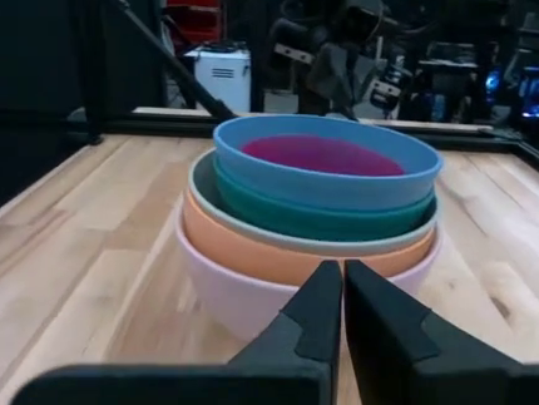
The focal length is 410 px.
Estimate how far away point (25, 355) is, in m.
0.271
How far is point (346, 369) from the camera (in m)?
0.278
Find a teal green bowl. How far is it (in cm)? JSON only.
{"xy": [311, 222], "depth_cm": 21.5}
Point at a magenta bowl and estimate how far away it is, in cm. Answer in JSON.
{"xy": [307, 152], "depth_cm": 33.0}
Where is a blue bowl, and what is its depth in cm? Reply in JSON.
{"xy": [311, 188], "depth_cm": 21.1}
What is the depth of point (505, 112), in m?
3.692
